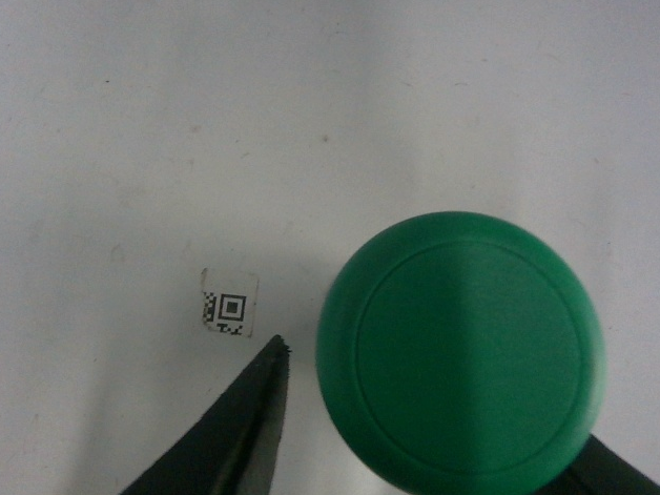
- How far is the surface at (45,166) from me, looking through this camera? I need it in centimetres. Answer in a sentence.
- Seen from the camera, the surface at (45,166) lies at a depth of 13.9 cm.
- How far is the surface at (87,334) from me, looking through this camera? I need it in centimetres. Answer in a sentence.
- Seen from the camera, the surface at (87,334) lies at a depth of 12.9 cm.
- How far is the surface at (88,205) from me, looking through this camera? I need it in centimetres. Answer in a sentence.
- Seen from the camera, the surface at (88,205) lies at a depth of 13.6 cm.
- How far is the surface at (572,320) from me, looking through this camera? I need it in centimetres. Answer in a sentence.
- Seen from the camera, the surface at (572,320) lies at a depth of 6.0 cm.
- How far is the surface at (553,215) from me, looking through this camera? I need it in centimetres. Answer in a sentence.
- Seen from the camera, the surface at (553,215) lies at a depth of 13.3 cm.
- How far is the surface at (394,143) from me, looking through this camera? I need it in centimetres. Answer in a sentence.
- Seen from the camera, the surface at (394,143) lies at a depth of 13.8 cm.
